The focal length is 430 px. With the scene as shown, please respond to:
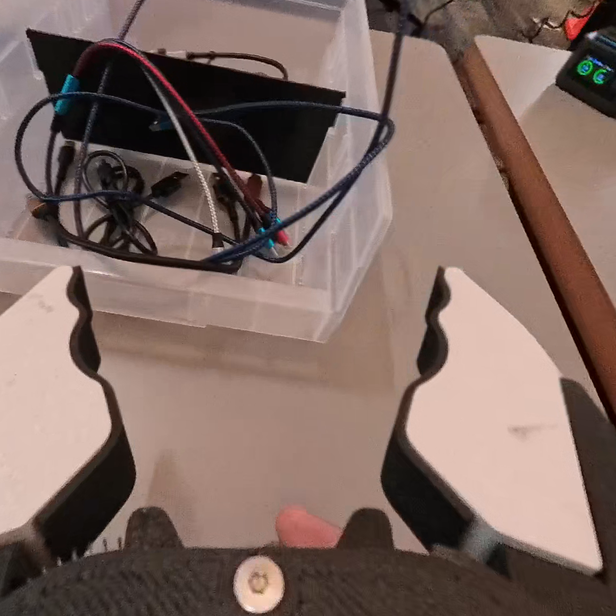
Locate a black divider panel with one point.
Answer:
(245,117)

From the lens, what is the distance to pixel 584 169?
0.40m

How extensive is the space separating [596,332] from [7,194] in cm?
38.4

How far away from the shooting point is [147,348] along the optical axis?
0.736 ft

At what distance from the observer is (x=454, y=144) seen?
409 mm

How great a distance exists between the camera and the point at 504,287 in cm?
31.5

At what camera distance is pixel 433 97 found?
17.85 inches

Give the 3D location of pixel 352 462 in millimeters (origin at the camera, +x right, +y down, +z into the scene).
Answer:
(19, 75, 220)

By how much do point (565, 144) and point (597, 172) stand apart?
40mm

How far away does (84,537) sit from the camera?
67mm

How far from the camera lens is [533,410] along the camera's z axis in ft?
0.27

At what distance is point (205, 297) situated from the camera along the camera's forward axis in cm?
19.4

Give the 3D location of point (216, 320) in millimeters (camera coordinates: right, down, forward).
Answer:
(-47, 5, 208)

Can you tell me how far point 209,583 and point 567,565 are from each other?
46 millimetres
